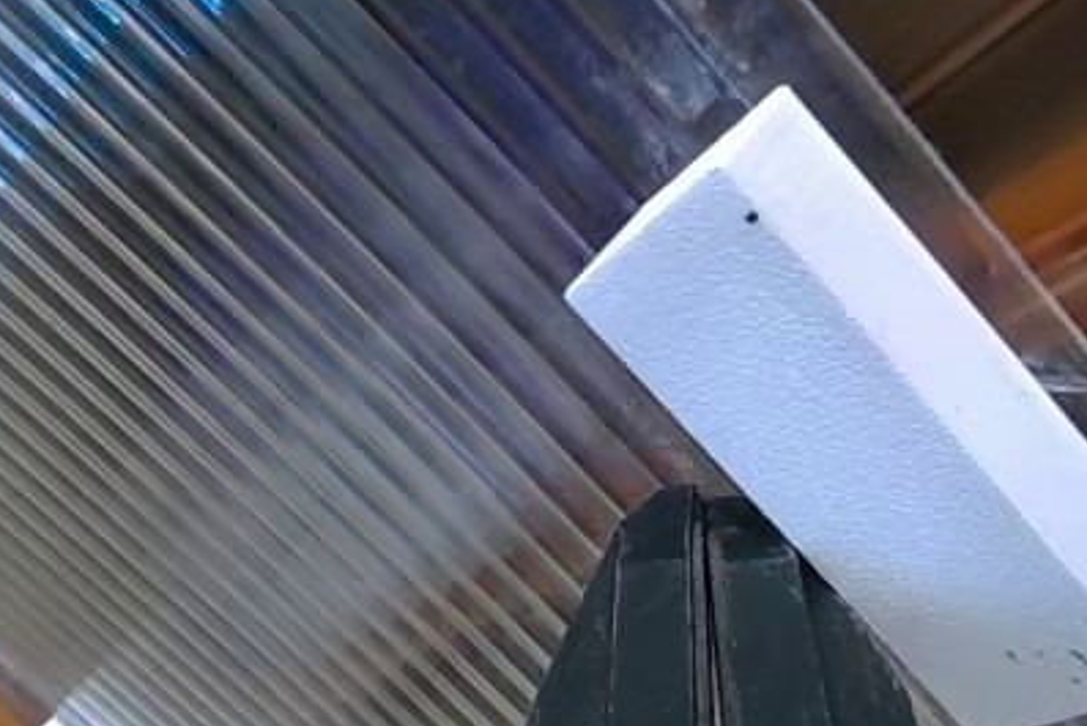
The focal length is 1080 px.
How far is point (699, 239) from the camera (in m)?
0.082
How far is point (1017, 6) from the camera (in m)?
0.119
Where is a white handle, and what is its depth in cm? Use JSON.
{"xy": [874, 415], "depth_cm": 8.4}
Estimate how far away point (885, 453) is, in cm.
8.5
